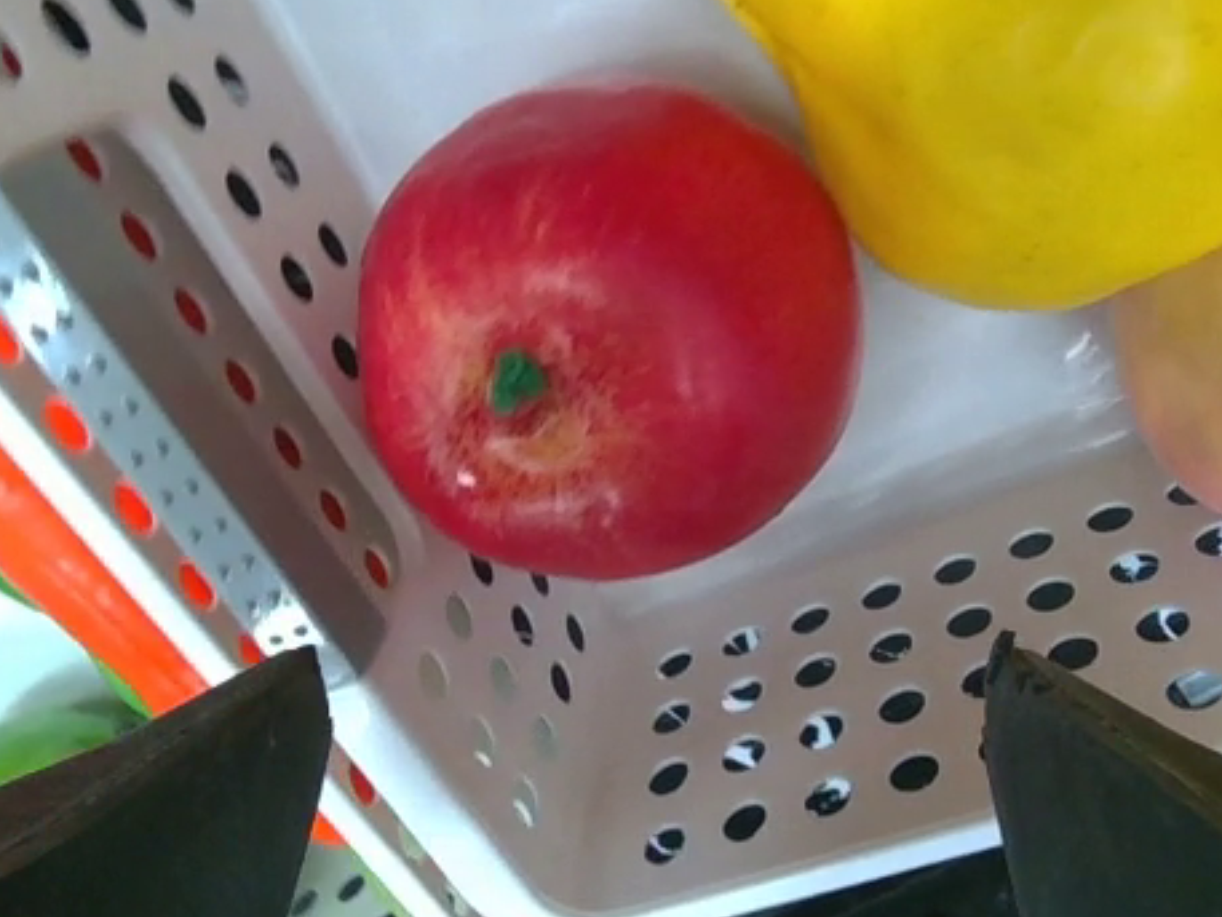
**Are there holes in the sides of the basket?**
Yes, the sides have rows of holes.

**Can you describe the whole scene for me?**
You are looking down into a white plastic basket with rows of holes in its sides, holding a red apple, a rounded yellow item and part of a pinkish item at the right edge. Outside the basket on the left there are bright orange-red and green things. Your two dark gripper fingers reach in from the lower corners.

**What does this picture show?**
A red apple with a green stem sits in a white perforated basket next to a yellow object, with the dark tips of your gripper in view.

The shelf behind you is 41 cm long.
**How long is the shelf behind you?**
The shelf is 41 cm long.

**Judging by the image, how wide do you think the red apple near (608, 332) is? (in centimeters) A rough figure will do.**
7 centimetres

